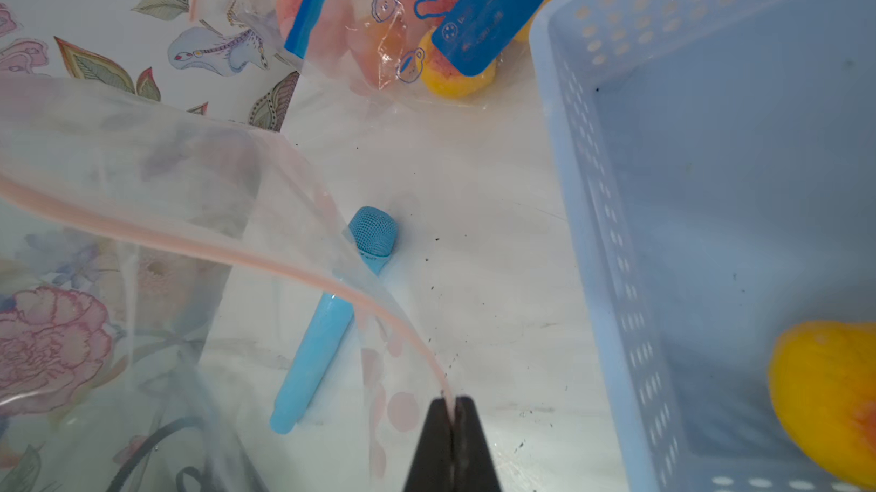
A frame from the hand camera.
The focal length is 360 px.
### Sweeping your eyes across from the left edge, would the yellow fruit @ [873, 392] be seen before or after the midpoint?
after

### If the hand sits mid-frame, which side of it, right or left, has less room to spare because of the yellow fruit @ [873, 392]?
right

